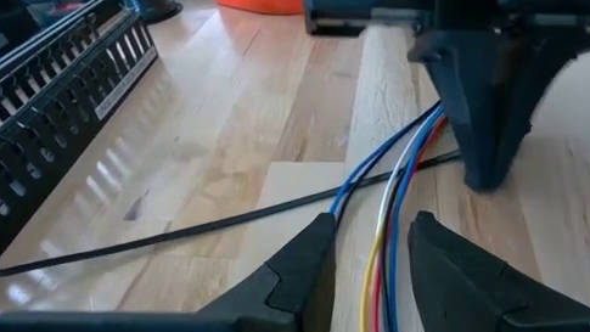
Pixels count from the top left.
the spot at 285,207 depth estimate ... 20.7 centimetres
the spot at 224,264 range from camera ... 18.9 centimetres
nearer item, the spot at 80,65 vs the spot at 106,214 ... the spot at 106,214
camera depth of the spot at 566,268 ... 15.0 centimetres
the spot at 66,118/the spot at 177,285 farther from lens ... the spot at 66,118
